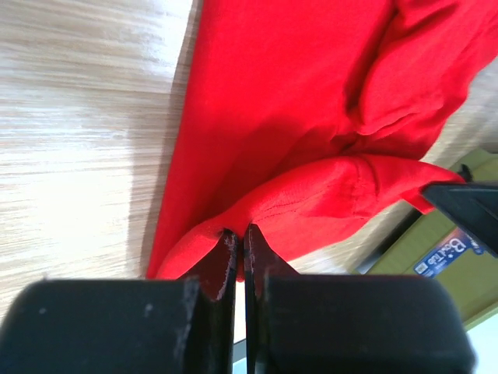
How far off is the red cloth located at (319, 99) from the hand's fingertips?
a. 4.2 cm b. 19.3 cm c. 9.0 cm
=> c
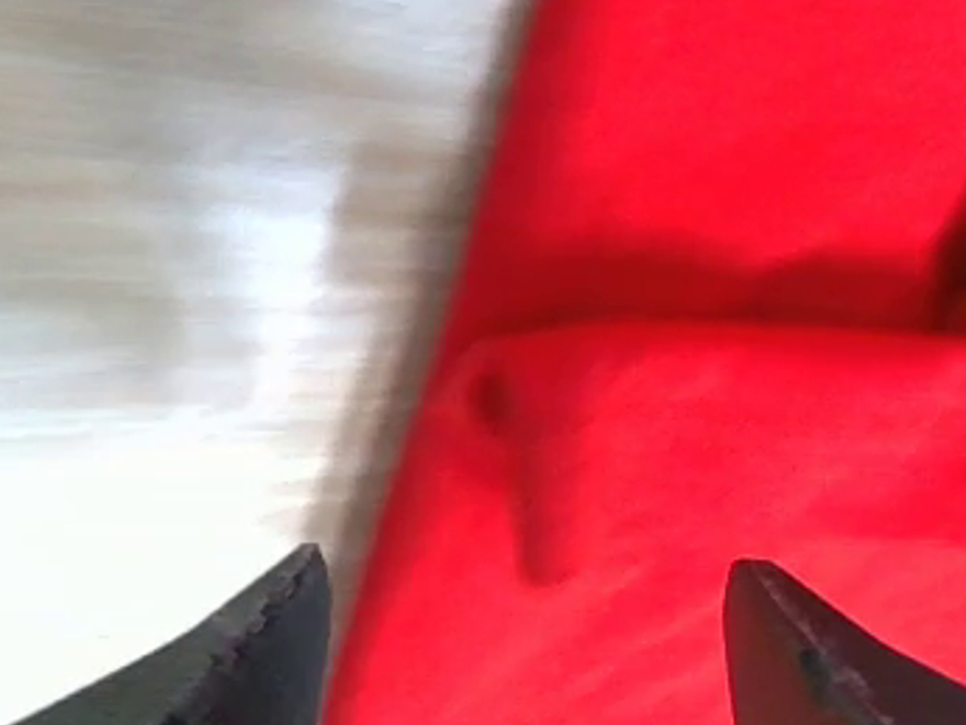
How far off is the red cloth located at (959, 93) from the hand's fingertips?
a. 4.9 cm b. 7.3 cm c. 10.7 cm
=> c
